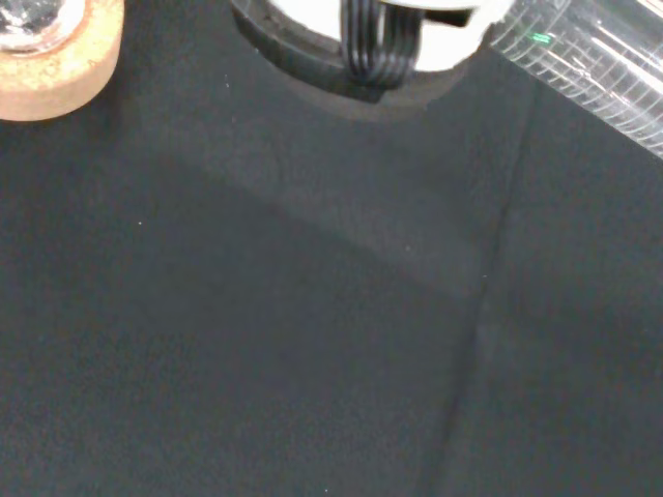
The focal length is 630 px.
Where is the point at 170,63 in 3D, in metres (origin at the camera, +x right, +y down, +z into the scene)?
(-0.072, -0.082, 0.281)

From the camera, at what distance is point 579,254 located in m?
0.35

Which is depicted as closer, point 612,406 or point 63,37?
point 63,37

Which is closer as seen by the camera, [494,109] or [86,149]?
[86,149]

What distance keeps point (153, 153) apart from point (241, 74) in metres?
0.06

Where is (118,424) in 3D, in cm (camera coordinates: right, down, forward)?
(-8.3, 6.7, 24.5)

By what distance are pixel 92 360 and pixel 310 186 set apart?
0.394ft

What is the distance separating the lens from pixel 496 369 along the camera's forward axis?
31.7 cm

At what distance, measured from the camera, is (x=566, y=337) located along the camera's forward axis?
337 millimetres

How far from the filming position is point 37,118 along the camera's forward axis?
0.827ft

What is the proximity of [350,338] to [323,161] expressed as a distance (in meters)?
0.09

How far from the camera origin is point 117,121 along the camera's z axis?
10.51 inches

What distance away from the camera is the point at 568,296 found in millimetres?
343

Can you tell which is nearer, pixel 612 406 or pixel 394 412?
pixel 394 412

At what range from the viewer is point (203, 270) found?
0.883ft

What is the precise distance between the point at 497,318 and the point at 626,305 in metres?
0.09

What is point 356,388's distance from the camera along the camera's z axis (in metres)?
0.29

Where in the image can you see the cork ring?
(52, 74)
